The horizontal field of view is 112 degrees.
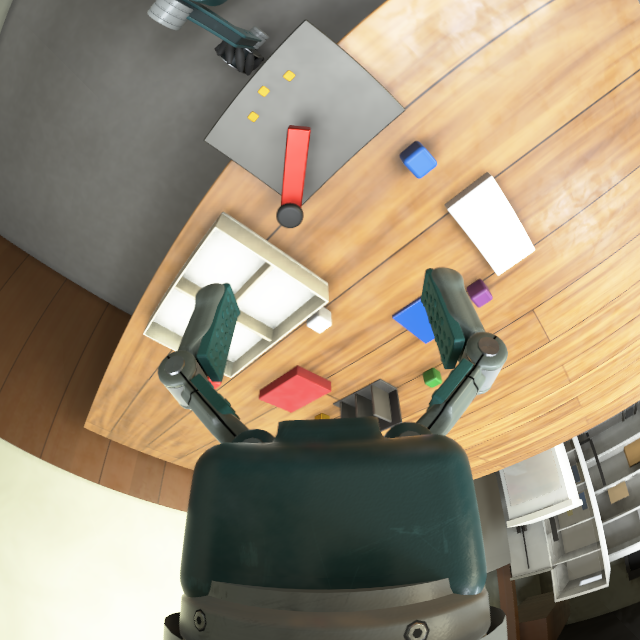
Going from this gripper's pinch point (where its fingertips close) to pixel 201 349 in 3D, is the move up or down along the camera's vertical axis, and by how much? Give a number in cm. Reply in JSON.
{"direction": "down", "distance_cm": 2.0}

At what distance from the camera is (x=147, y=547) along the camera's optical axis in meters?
1.03

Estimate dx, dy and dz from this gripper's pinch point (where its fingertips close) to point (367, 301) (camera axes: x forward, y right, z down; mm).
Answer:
(377, 69, -17)

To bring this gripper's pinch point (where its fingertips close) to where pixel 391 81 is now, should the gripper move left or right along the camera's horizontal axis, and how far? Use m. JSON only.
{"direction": "right", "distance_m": 0.070}

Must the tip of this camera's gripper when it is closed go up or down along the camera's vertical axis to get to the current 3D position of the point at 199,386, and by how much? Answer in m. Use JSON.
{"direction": "down", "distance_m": 0.030}

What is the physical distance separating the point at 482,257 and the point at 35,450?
1.60m

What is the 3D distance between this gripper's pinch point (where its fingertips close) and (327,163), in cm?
26.6

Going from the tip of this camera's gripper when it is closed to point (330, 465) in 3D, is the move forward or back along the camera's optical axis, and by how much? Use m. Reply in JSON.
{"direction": "back", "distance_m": 0.064}

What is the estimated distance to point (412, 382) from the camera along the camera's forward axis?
0.67 m

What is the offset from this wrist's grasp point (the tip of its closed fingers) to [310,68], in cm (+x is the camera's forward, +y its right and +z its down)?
(13.5, -1.2, -23.3)

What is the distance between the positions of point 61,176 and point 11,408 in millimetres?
993

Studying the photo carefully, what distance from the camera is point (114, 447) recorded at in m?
1.18

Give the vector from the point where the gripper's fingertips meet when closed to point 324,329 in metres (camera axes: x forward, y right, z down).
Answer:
(0.380, 0.004, 0.026)

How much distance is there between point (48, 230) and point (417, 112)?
5.479ft

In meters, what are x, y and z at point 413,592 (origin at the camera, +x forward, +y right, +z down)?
(0.035, 0.014, 0.040)

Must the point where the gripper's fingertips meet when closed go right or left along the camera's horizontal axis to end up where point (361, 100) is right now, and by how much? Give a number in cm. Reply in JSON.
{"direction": "right", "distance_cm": 3.9}

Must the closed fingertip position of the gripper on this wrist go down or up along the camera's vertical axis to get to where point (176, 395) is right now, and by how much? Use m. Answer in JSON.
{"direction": "down", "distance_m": 0.034}

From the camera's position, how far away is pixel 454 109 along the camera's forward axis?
28.4 centimetres

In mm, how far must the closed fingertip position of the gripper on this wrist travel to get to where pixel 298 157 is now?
223

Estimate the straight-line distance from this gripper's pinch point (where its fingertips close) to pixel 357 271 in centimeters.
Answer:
34.3
